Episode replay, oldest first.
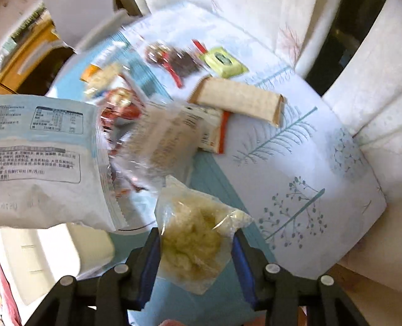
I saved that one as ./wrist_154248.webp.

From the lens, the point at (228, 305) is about 7.5in away.
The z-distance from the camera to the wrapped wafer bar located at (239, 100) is 9.4in.
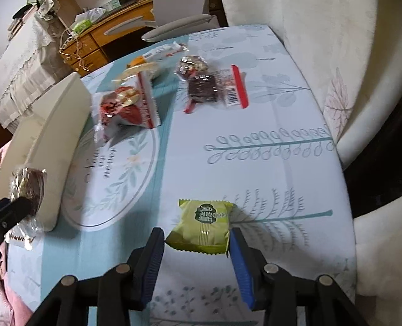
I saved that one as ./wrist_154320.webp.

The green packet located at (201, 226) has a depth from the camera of 4.7in.
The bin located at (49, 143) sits 9.1in from the camera.
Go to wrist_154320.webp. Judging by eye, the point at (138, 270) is 2.8in from the camera.
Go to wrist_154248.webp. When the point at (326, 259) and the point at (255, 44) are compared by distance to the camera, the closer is the point at (326, 259).
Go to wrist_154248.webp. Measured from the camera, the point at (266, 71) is 10.4in away.
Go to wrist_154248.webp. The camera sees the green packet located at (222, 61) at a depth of 10.6in.
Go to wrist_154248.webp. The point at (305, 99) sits 9.5in from the camera.
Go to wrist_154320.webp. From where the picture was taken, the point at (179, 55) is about 14.1in away.
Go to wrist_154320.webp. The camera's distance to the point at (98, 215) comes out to 8.4in.
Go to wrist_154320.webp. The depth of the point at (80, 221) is 8.6in.
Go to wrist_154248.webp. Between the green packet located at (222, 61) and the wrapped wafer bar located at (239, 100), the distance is 3.4in.
